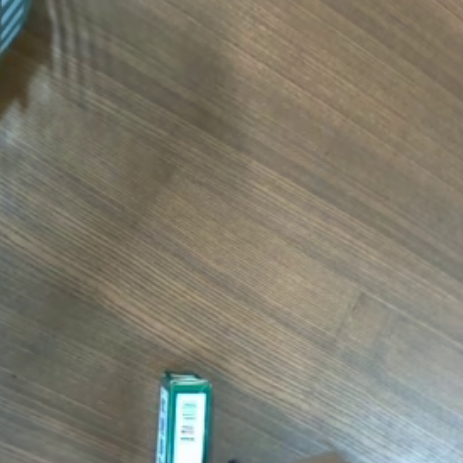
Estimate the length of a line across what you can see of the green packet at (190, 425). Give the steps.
Physical size: about 3.0 cm
Opposite edges: (159, 423), (210, 427)
Apparent size = sqrt((210 - 159)^2 + (427 - 423)^2) = 51 px
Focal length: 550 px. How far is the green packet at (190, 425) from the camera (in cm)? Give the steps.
Distance = focal length * physical size / apparent size = 550 * 3.0 / 51 = 32.4 cm
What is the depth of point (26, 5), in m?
0.295
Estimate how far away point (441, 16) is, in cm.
46.6
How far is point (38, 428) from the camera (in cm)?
32.3
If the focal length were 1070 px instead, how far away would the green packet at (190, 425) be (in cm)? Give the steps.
Distance = focal length * physical size / apparent size = 1070 * 3.0 / 51 = 62.9 cm
